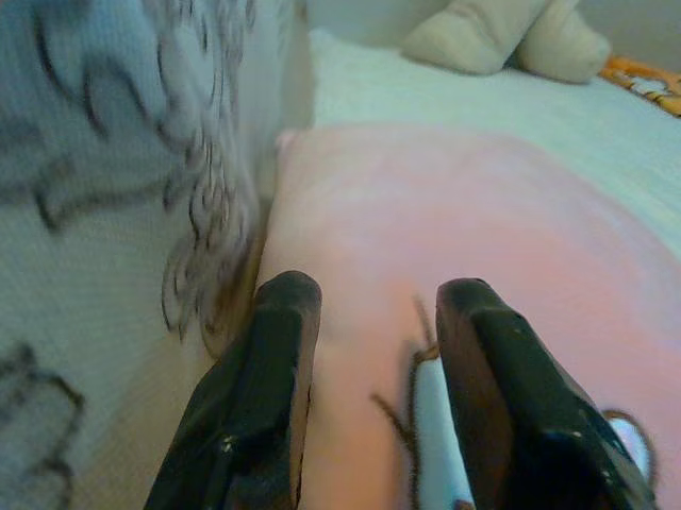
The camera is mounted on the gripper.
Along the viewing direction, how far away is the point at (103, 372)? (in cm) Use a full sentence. In camera coordinates, the point at (103, 372) has a depth of 8.2 centimetres.
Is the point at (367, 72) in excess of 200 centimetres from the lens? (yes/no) No.
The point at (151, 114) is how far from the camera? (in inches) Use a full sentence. The range from the camera to the point at (151, 114) is 3.7 inches.
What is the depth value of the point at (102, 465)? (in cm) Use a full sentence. The z-distance from the camera to the point at (102, 465) is 8.1 centimetres.
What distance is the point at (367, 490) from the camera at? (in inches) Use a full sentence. Looking through the camera, the point at (367, 490) is about 4.0 inches away.
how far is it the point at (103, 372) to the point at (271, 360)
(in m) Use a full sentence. The direct distance between the point at (103, 372) and the point at (271, 360) works out to 0.038 metres.
